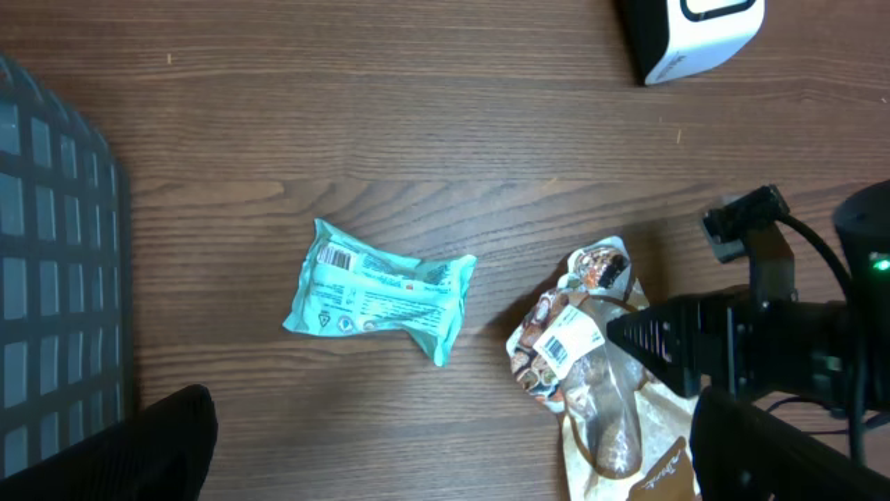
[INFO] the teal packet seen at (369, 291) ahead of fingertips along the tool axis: 20.5 cm
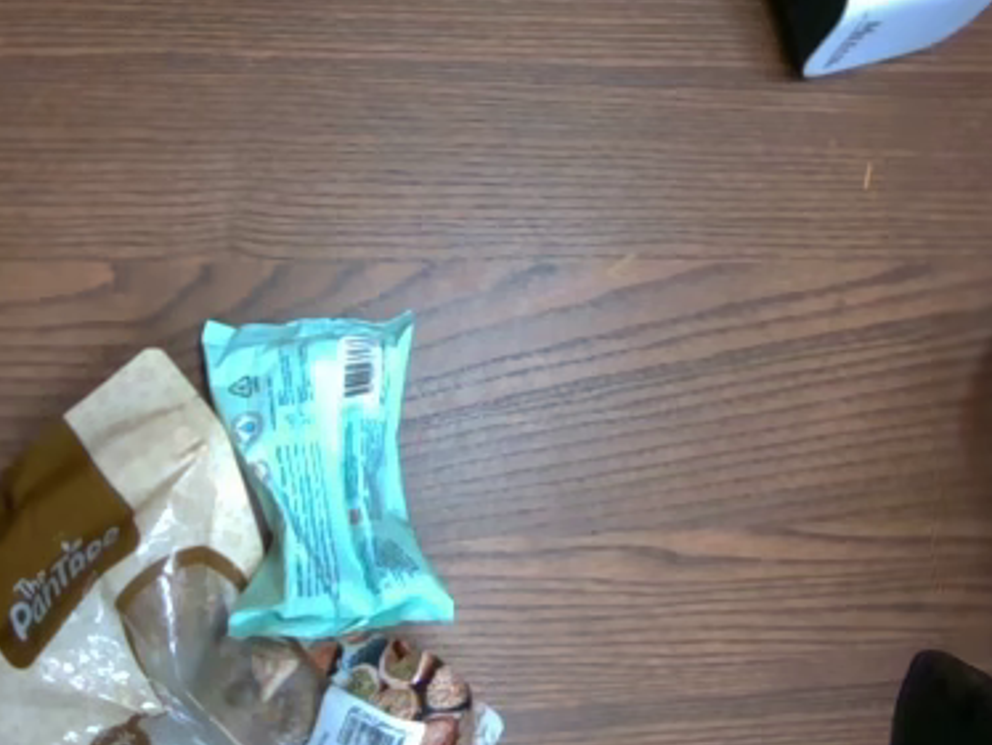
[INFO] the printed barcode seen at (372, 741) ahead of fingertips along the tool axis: 15.2 cm
